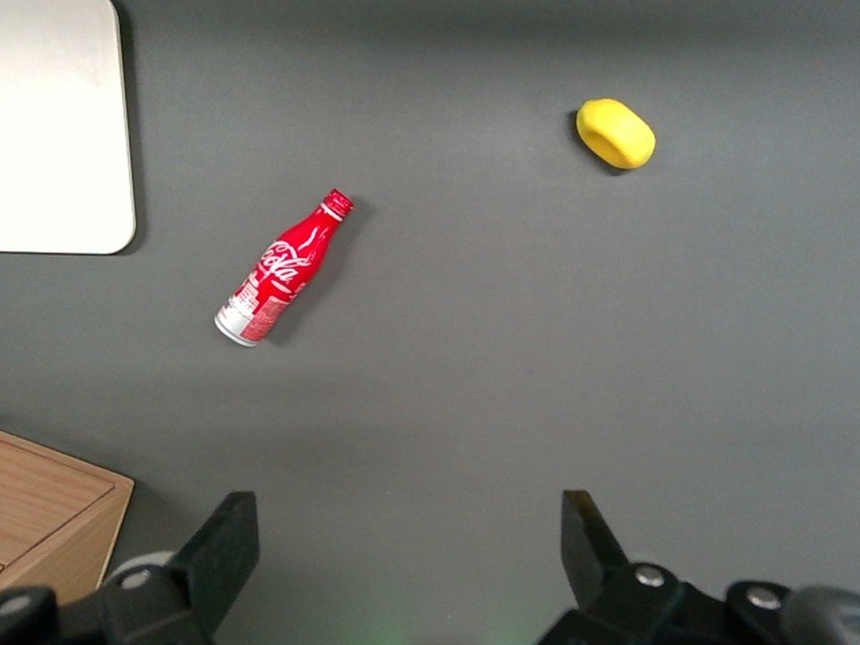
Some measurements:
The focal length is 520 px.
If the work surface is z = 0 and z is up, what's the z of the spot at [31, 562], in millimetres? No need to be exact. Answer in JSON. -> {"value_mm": 158}
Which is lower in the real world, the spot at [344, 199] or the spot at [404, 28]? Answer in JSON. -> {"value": "spot at [404, 28]"}
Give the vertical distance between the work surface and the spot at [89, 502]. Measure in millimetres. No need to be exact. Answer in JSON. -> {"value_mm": 71}
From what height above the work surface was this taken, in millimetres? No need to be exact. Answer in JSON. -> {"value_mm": 571}
